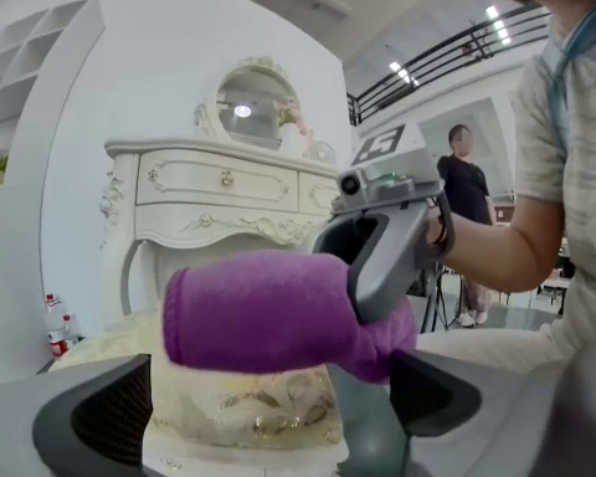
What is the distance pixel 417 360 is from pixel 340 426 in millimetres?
74

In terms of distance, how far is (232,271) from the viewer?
78 millimetres

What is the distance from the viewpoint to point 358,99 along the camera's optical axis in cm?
351.0

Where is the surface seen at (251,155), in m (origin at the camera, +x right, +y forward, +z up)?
(-0.109, 0.437, 0.203)

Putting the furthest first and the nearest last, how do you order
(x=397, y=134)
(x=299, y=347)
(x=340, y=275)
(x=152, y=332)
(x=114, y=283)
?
(x=114, y=283) > (x=397, y=134) > (x=152, y=332) > (x=340, y=275) > (x=299, y=347)

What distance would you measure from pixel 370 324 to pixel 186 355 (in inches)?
3.88

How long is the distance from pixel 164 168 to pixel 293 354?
1.419 feet

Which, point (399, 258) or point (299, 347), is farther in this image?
point (399, 258)

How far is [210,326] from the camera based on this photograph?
2.37 inches

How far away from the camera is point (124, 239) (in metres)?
0.304

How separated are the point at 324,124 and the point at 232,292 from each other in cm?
122.7

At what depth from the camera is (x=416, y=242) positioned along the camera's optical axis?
122 mm

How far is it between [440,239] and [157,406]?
253 millimetres

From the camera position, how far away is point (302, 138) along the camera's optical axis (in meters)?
0.758

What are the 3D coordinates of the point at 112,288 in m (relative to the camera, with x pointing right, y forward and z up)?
(-0.384, 0.272, -0.092)

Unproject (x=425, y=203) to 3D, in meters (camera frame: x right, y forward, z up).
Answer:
(0.104, 0.142, 0.031)

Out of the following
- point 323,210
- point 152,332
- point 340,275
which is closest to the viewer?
point 340,275

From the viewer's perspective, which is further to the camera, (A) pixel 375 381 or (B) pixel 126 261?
(B) pixel 126 261

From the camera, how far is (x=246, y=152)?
0.427 meters

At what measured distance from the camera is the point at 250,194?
442mm

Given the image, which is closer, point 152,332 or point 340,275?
point 340,275

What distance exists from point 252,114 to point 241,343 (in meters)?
1.090

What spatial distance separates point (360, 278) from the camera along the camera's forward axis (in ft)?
0.352
